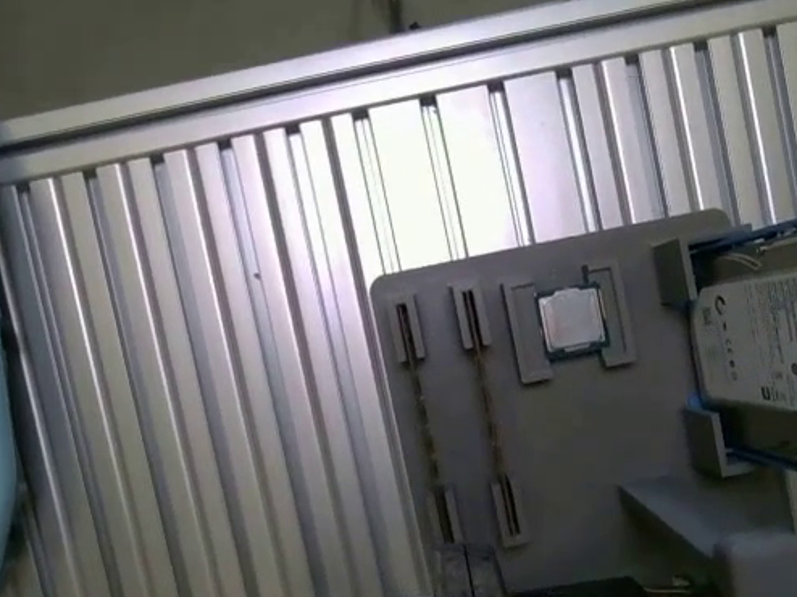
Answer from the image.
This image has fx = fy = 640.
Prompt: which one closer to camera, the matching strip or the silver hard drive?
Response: The silver hard drive

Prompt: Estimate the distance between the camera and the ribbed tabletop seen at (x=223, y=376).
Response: 36.8 centimeters

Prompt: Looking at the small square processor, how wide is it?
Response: 3.3 centimeters

